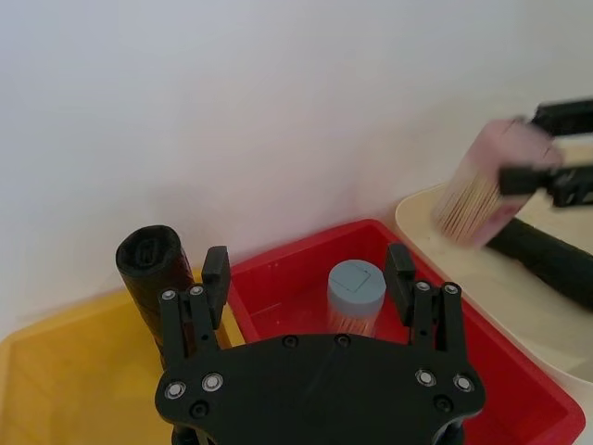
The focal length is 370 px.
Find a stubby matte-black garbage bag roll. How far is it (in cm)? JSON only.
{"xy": [151, 260], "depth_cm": 23.2}
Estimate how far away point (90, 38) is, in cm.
20.6
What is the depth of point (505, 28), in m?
0.35
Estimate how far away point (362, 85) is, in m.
0.31
